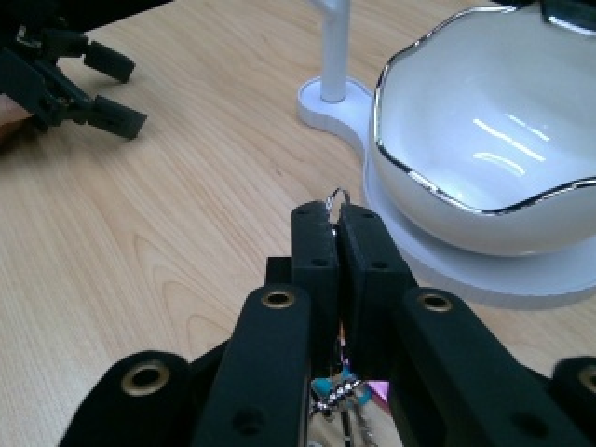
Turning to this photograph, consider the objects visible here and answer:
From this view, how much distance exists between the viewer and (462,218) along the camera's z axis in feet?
0.593

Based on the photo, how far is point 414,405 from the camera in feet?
0.230

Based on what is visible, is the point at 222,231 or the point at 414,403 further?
the point at 222,231

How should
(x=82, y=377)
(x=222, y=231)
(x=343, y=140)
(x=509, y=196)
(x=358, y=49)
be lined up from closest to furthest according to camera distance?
(x=82, y=377) < (x=509, y=196) < (x=222, y=231) < (x=343, y=140) < (x=358, y=49)

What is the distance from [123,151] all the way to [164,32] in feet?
0.658

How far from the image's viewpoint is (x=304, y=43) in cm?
41.4

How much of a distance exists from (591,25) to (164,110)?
30.3 cm

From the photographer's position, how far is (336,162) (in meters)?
0.300

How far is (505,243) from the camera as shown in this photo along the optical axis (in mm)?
183

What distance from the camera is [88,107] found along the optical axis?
0.949ft

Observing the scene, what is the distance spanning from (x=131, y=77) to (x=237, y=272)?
0.260 meters

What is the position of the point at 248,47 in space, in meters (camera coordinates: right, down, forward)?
(-0.051, -0.182, 0.417)

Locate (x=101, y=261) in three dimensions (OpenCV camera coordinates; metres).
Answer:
(-0.124, 0.024, 0.255)

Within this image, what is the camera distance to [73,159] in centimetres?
32.0

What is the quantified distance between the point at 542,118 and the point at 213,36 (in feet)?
1.116

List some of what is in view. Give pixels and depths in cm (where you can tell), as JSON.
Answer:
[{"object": "metal ring", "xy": [338, 198]}, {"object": "tags", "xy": [343, 392], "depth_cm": 19.1}]

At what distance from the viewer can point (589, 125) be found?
212 mm

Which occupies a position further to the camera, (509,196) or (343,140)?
(343,140)
